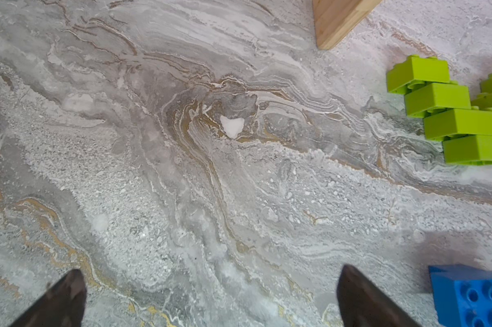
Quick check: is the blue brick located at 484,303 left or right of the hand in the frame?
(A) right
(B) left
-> A
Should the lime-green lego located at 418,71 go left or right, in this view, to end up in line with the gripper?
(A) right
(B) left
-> B
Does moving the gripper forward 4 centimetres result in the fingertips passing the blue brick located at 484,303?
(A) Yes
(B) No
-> B
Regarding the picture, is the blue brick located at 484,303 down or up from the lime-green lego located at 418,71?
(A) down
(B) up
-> A
